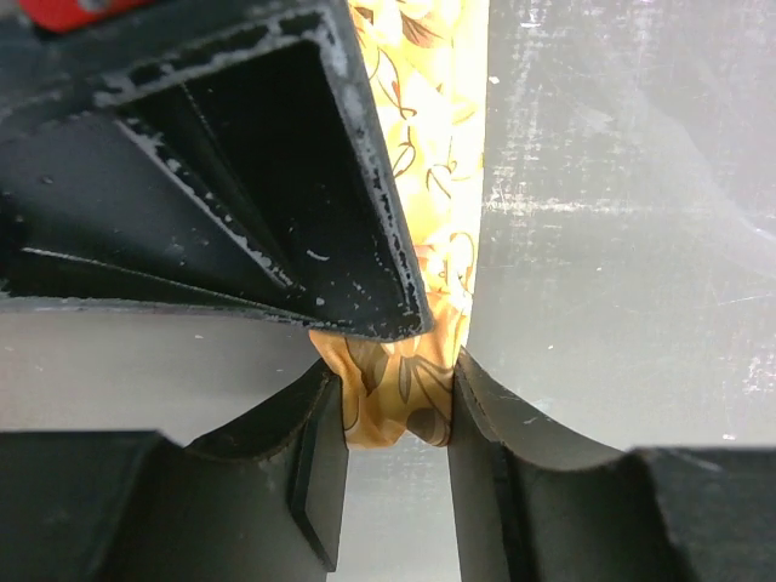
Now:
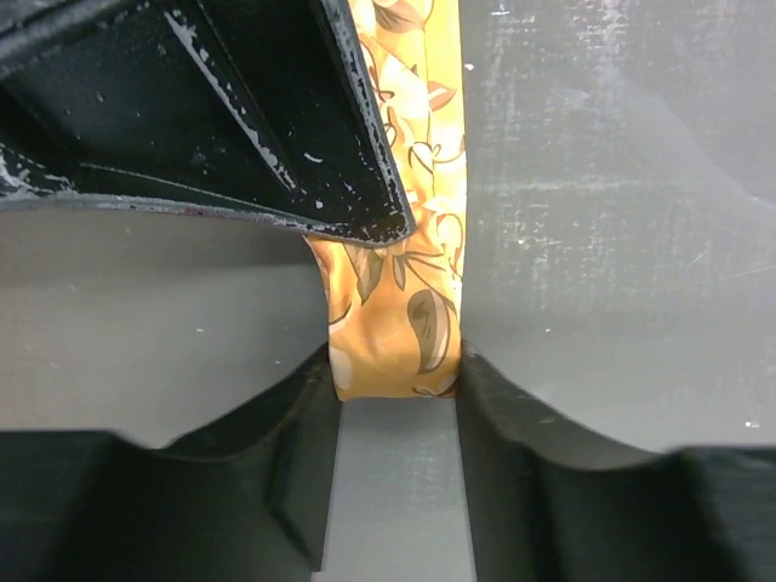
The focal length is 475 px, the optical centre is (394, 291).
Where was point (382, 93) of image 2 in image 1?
[404, 111]
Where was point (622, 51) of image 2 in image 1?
[649, 75]
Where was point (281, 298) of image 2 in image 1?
hidden
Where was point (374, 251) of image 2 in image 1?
moved
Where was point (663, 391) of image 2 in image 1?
[653, 405]
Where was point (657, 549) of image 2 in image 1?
on the gripper
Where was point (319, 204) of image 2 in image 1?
moved
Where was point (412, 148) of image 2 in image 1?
[431, 170]
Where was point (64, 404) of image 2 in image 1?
[50, 406]
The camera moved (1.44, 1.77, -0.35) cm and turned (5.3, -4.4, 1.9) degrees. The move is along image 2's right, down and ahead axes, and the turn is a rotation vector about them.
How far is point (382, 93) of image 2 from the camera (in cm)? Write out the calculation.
Same point in image 1: (404, 111)
Lens distortion: small
Corrected for the turn = (404, 111) rotated by (-5.3, 4.4, -1.9) degrees = (435, 158)
Disparity in y = 158 - 93 = 65 px
Pixels from centre = 158 - 291 = -133 px
Depth = (focal length · move down - pixels from centre · move ahead) / disparity = (475 · 1.77 - (-133) · (-0.35)) / 65 = (840.75 - 46.55) / 65 = 794.2 / 65 = 12.2 cm
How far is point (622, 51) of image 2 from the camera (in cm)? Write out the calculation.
Same point in image 1: (649, 75)
Lens distortion: small
Corrected for the turn = (649, 75) rotated by (-5.3, 4.4, -1.9) degrees = (680, 109)
Disparity in x = 680 - 622 = 58 px
Pixels from centre = 680 - 394 = 286 px
Depth = (focal length · move right - pixels from centre · move ahead) / disparity = (475 · 1.44 - 286 · (-0.35)) / 58 = (684 - (-100.1)) / 58 = 784.1 / 58 = 13.5 cm
